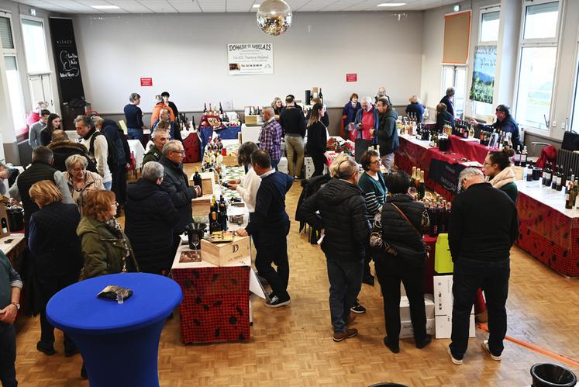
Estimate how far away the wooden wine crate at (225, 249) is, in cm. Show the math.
Endpoints: (200, 253), (250, 249)
Real span ≈ 38.3 cm
Span in pixels = √((250 − 200)² + (253 − 249)²) = 50 px
Focal length ≈ 510 px
Depth = focal length × real span ÷ span in pixels = 510 × 38.3 ÷ 50 = 390.7 cm
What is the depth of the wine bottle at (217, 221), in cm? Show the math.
Endpoints: (214, 211), (215, 231)
Real span ≈ 17.0 cm
Span in pixels = √((215 − 214)² + (231 − 211)²) = 20 px
Depth = focal length × real span ÷ span in pixels = 510 × 17.0 ÷ 20 = 433.5 cm
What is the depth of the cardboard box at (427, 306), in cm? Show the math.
Endpoints: (399, 308), (434, 308)
Real span ≈ 28.3 cm
Span in pixels = 434 − 399 = 35 px
Depth = focal length × real span ÷ span in pixels = 510 × 28.3 ÷ 35 = 412.4 cm
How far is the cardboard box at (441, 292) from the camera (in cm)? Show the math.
Endpoints: (442, 275), (443, 315)
Real span ≈ 33.0 cm
Span in pixels = √((443 − 442)² + (315 − 275)²) = 40 px
Depth = focal length × real span ÷ span in pixels = 510 × 33.0 ÷ 40 = 420.8 cm
